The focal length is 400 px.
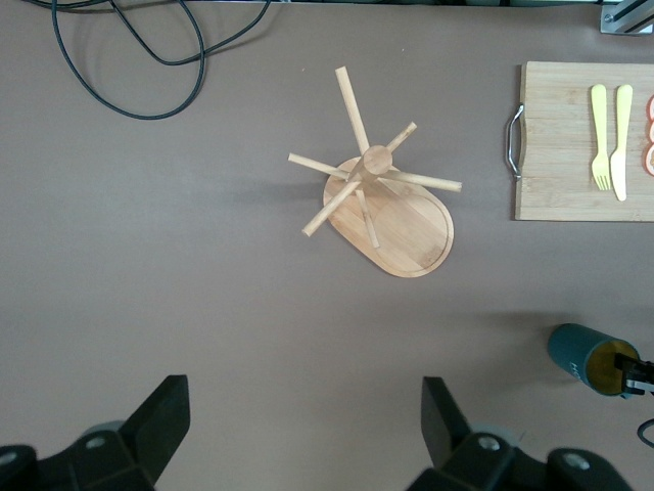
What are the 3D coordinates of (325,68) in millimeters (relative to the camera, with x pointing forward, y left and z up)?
(598, 7, 275)

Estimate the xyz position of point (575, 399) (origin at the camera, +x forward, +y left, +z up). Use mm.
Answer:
(652, -408, -248)

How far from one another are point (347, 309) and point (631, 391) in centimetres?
39.5

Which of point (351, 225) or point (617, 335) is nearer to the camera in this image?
point (351, 225)

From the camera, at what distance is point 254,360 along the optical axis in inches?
24.76

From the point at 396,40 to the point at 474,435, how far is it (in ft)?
2.02

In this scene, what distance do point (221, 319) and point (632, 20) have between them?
0.76m

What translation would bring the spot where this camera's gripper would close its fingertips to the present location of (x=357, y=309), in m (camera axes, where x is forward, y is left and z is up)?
(0.464, -0.053, -0.032)

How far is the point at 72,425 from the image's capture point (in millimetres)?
628

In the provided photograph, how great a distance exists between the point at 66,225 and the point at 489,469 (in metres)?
0.68

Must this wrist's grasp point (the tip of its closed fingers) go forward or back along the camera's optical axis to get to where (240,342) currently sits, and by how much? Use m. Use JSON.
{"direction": "forward", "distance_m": 0.462}

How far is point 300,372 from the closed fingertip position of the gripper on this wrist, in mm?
489

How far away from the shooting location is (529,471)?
10.1 centimetres

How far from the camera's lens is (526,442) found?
65.5 centimetres

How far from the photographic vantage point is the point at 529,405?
650 mm

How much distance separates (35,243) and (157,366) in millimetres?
266

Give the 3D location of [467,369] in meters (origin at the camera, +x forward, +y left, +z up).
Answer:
(0.642, -0.223, -0.195)

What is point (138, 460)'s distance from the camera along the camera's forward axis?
11.4cm

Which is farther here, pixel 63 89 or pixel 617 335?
pixel 617 335

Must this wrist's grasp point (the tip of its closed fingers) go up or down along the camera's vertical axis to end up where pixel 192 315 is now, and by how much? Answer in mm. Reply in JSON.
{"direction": "down", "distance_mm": 41}

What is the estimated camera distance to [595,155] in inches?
23.74

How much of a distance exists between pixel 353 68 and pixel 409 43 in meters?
0.09

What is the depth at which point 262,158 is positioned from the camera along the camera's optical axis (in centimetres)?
60.5

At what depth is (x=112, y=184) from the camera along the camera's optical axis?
60.1 centimetres

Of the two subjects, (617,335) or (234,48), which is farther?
(617,335)
